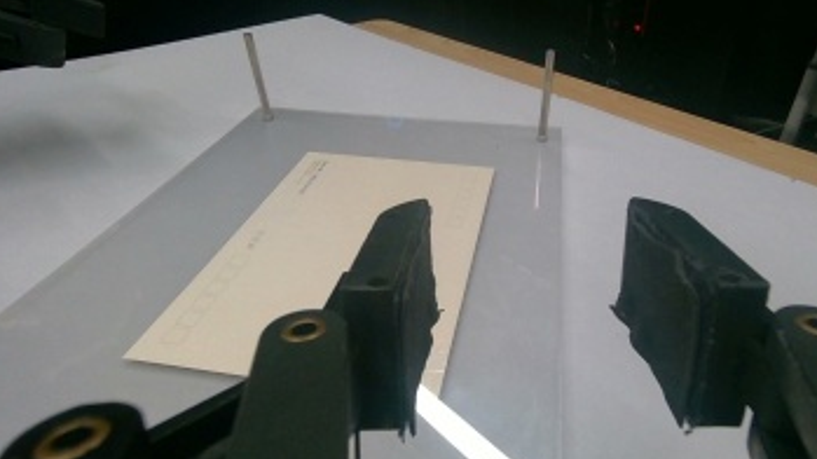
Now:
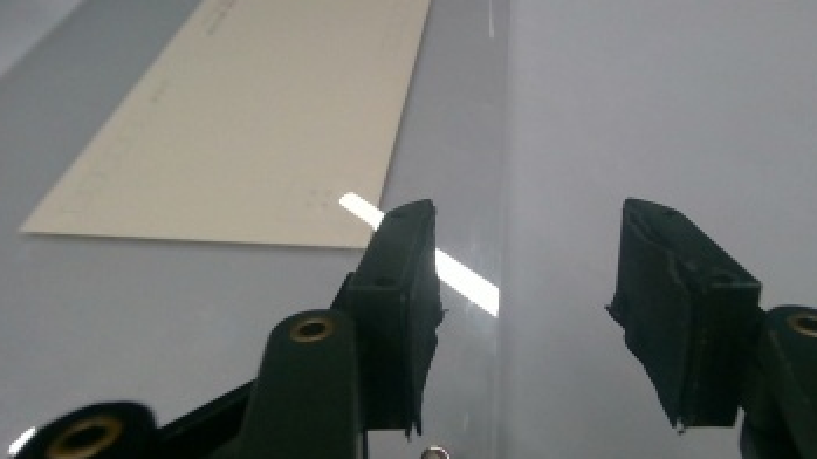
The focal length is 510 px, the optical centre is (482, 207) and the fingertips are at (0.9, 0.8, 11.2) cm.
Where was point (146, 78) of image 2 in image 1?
[244, 227]
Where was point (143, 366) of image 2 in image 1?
out of view
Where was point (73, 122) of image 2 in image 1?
[179, 262]
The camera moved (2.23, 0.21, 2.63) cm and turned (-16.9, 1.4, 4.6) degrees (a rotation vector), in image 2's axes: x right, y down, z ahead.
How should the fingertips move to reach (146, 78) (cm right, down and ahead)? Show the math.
Match in image 1: (244, 227)
Lens distortion: small
Without the rotation = (244, 227) rotated by (16.9, -1.4, -4.6) degrees = (218, 94)
Shift in x = 218 - 146 = 72 px
Pixels from centre = 218 - 482 = -264 px
Depth = (focal length * move right - pixels from centre * move ahead) / shift = (510 * 2.23 - (-264) * 2.63) / 72 = (1137.3 - (-694.32)) / 72 = 1831.62 / 72 = 25.4 cm
Right of the camera ~ -16.9 cm
Down from the camera ~ -6.5 cm
From the fingertips = (right, down, depth) - fingertips = (-16.9, -6.5, 25.4) - (0.9, 0.8, 11.2) = (-17.8, -7.3, 14.2) cm
Would the fingertips close on that exact spot? no
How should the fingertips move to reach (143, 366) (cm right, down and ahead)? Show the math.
Match in image 1: out of view, so can't triangulate
Estimated depth ~ 15.5 cm
Right of the camera = (x - centre x) * depth / focal length = (143 - 482) * 15.5 / 510 = -10.3 cm
Down from the camera = (y - centre y) * depth / focal length = (366 - 207) * 15.5 / 510 = 4.8 cm
From the fingertips = (right, down, depth) - fingertips = (-10.3, 4.8, 15.5) - (0.9, 0.8, 11.2) = (-11.2, 4.0, 4.3) cm
Would the fingertips close on that exact spot? no
